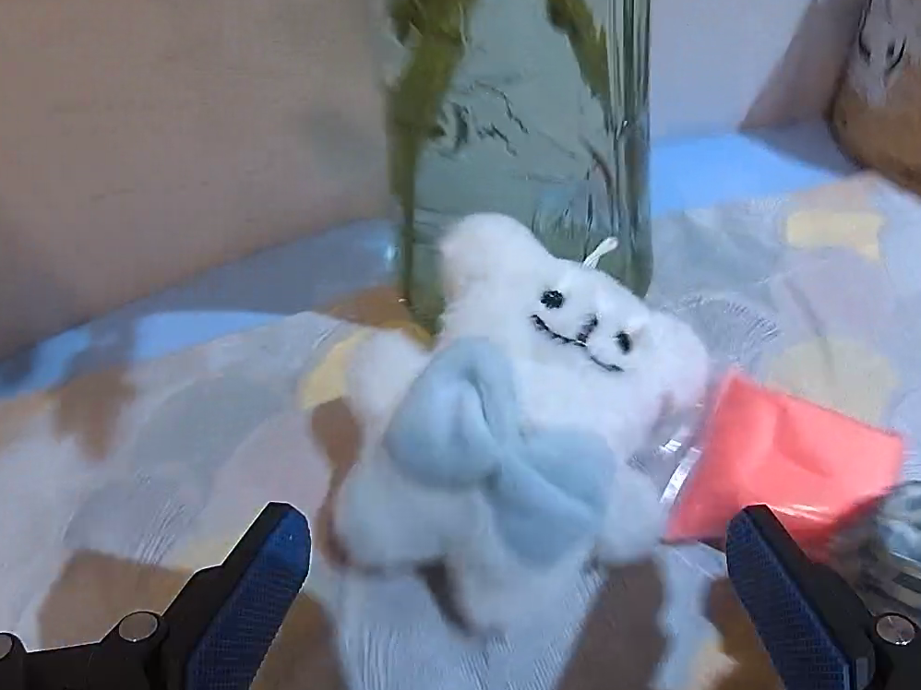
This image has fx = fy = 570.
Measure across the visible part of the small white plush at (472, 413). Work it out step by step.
True size: about 8.5 cm
Edges: (357, 346), (663, 525)
Apparent size = sqrt((663 - 357)^2 + (525 - 346)^2) = 355 px
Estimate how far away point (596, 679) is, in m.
0.119
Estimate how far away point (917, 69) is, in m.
0.190
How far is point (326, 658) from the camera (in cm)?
12.2
